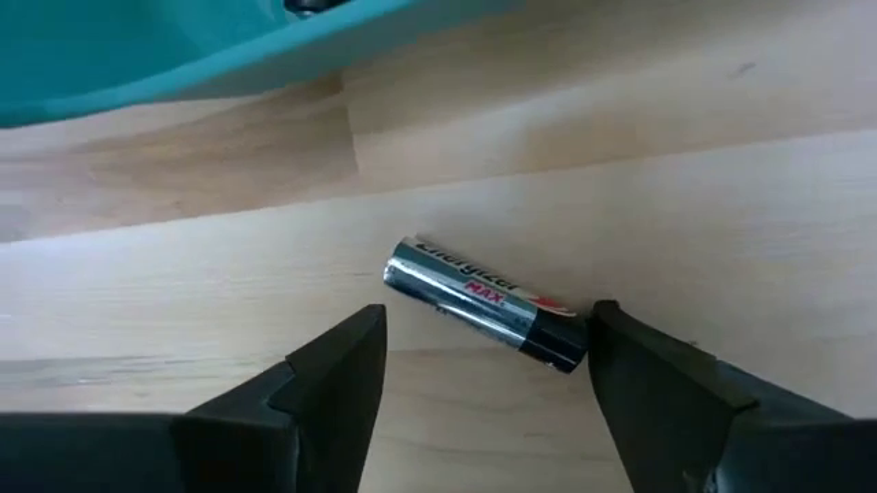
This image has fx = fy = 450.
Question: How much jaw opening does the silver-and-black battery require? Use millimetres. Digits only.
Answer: 12

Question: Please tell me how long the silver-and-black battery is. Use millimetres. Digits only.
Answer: 47

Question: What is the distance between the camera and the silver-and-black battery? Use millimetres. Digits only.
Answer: 95

